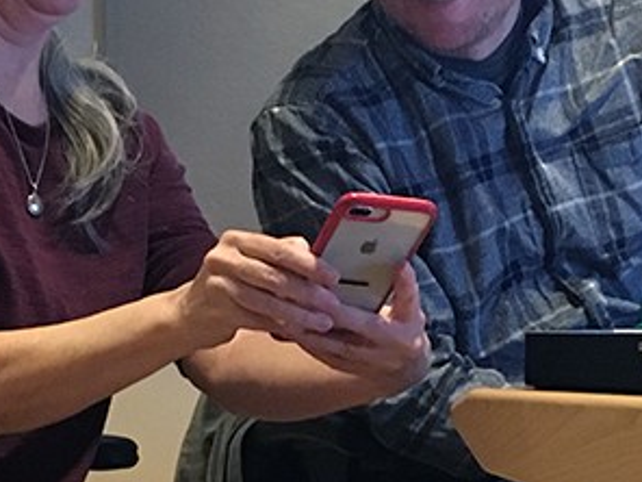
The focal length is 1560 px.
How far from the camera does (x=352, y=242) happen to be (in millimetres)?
1102

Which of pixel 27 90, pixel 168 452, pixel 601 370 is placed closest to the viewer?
pixel 601 370

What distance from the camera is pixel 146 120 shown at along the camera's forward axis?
5.06 ft

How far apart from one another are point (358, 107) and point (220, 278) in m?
0.49

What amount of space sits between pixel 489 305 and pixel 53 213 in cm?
44

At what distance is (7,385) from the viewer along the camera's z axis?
1.17m

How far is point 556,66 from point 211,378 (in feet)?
1.70

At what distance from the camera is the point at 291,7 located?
114 inches

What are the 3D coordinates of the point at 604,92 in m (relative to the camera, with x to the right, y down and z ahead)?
(0.29, -0.15, 1.63)

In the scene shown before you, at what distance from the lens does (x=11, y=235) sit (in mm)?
1311

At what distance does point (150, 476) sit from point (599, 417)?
6.98 ft

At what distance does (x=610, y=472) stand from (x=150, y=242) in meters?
0.76

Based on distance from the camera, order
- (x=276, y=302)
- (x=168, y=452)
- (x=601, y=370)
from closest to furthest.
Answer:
(x=601, y=370), (x=276, y=302), (x=168, y=452)

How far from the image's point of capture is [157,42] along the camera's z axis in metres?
2.89

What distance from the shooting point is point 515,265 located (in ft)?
5.12

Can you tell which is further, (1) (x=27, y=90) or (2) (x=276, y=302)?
(1) (x=27, y=90)

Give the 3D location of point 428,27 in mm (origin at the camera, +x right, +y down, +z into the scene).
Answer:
(109, -218, 1596)

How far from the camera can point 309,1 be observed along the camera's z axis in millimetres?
2890

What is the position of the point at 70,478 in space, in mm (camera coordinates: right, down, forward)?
(-219, 208, 1359)

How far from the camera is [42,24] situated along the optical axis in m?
1.40

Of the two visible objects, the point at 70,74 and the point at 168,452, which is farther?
the point at 168,452

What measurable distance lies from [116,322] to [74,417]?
22 centimetres

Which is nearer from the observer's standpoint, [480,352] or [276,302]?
[276,302]
